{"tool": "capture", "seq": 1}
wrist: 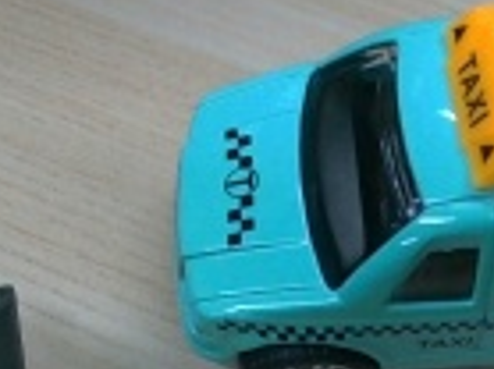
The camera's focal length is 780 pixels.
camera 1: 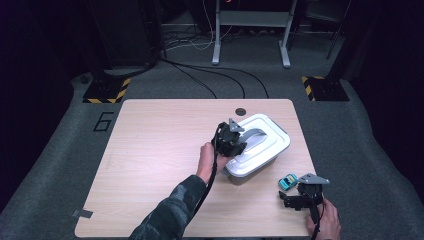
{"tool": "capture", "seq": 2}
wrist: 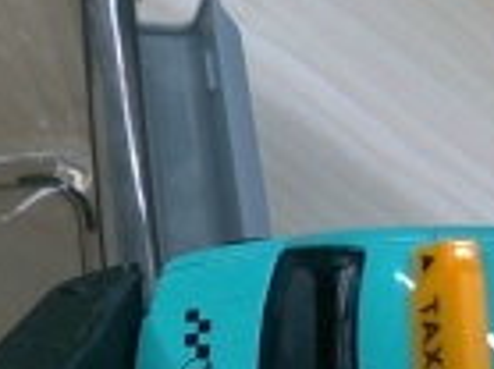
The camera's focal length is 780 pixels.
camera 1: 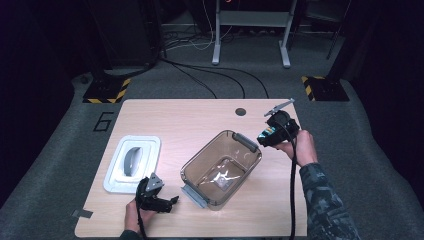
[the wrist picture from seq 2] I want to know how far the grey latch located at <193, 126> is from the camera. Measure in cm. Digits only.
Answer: 18.7
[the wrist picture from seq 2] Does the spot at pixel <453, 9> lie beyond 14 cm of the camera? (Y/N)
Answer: Y
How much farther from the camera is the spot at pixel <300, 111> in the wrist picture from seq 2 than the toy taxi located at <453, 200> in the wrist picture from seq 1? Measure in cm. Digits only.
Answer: 22.6
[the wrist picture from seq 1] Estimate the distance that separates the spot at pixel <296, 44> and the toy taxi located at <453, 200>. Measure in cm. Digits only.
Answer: 6.3
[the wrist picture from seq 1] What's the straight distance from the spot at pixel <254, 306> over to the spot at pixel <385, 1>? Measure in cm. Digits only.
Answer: 7.2
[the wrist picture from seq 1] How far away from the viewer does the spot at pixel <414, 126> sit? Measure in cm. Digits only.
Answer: 8.0
